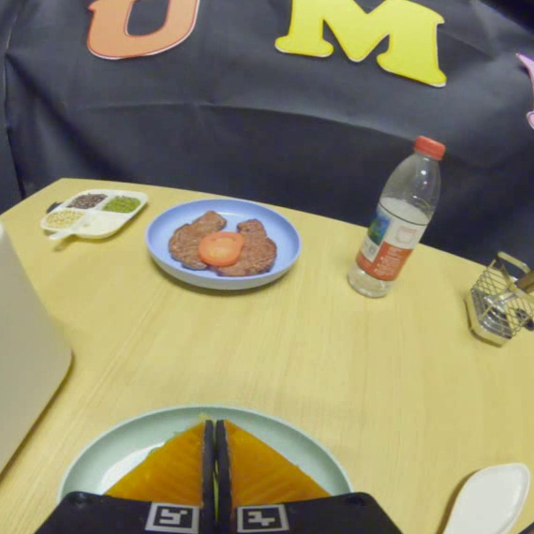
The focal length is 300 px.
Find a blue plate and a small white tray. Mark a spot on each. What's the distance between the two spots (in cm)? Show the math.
Blue plate: pixel (236, 210), depth ≈ 46.2 cm
Small white tray: pixel (107, 221), depth ≈ 42.7 cm
Offset in the image plane ≈ 20.1 cm
Depth offset = 46.2 - 42.7 = 3.5 cm
Distance = √(offset in the image plane² + depth offset²) = √(20.1² + 3.5²) = 20.4 cm
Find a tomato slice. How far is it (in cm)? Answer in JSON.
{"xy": [219, 247], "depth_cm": 37.5}
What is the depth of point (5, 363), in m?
0.156
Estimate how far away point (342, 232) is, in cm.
47.9
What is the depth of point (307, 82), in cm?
43.3
